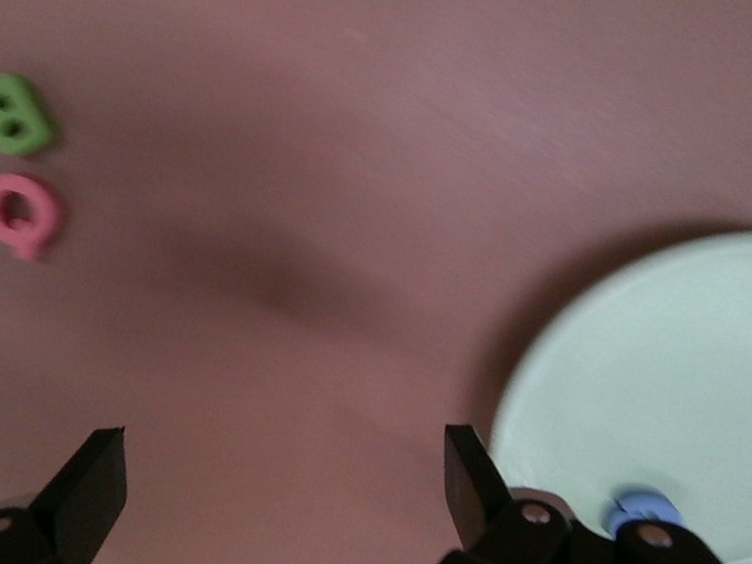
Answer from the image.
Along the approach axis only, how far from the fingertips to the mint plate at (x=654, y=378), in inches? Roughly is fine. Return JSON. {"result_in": 3}
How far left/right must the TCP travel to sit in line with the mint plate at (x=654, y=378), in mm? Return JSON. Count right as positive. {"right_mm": 163}
